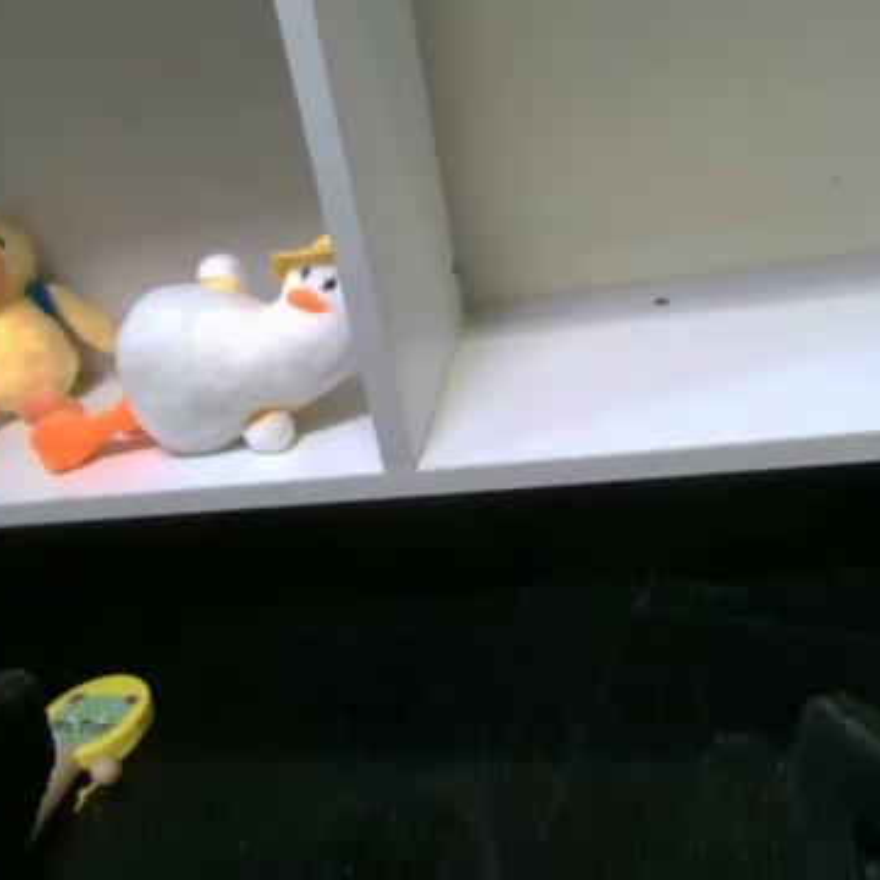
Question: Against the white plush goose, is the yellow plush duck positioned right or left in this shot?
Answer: left

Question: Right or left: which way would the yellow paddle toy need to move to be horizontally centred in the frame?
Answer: right

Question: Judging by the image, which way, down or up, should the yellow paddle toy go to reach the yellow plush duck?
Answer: up

